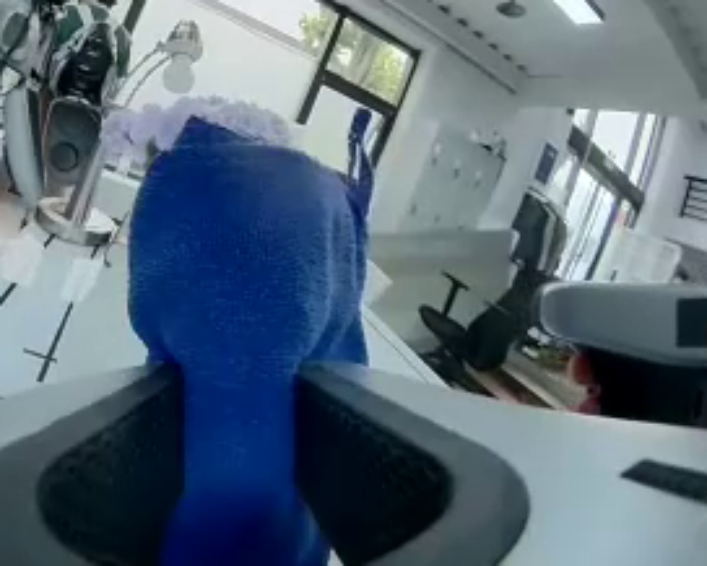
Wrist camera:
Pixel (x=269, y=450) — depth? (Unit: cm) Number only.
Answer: 10.4
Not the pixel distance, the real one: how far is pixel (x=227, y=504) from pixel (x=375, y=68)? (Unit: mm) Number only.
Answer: 3883
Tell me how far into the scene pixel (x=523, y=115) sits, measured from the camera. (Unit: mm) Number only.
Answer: 4107
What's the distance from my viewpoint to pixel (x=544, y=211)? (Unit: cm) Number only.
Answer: 431.9
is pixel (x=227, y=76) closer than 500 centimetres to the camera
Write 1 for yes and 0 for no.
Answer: 1
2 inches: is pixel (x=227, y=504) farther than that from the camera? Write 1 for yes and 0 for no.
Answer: 1
